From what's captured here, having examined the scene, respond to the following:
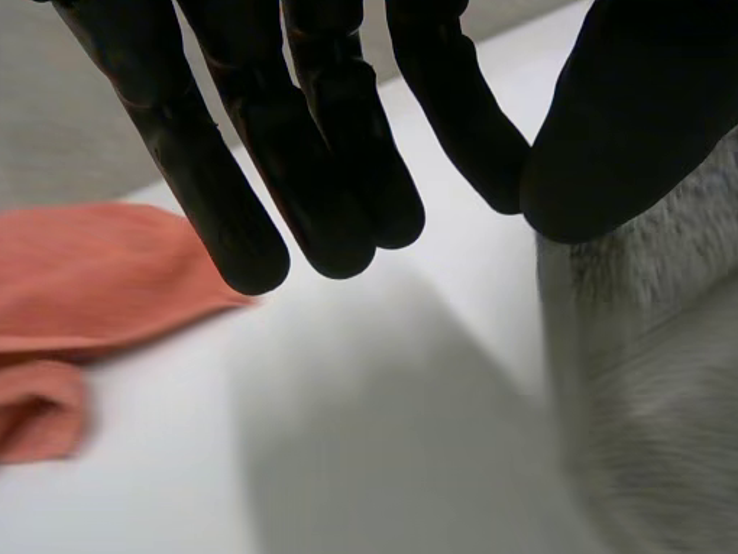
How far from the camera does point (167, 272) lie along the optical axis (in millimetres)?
305

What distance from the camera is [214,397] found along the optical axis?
0.235 metres

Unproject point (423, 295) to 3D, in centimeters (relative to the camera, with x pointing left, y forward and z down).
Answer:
(-2.4, 24.8, 0.8)

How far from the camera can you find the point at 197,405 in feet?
0.766

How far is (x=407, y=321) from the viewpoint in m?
0.238

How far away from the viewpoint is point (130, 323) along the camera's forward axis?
11.34 inches

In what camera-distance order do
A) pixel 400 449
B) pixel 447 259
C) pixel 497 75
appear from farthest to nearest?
1. pixel 497 75
2. pixel 447 259
3. pixel 400 449

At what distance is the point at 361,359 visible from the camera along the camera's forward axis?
22.7cm

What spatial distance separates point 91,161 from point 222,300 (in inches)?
15.29

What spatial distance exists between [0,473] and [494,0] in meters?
0.618

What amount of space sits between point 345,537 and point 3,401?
0.169 meters

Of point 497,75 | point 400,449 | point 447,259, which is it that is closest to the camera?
point 400,449

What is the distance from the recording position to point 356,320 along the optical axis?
0.249 meters

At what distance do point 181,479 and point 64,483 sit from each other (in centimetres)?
5.2

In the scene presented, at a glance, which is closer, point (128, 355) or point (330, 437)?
point (330, 437)

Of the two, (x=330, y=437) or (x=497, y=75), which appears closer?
(x=330, y=437)

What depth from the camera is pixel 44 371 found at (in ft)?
0.861

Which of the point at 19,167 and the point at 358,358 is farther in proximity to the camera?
the point at 19,167

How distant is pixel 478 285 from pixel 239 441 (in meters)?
0.115

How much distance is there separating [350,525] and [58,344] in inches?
7.25

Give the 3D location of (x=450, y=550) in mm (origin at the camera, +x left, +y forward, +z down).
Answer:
(-23, 154, 75)

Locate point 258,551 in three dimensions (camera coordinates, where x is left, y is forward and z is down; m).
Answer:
(0.033, 0.172, 0.083)

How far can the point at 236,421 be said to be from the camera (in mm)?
220
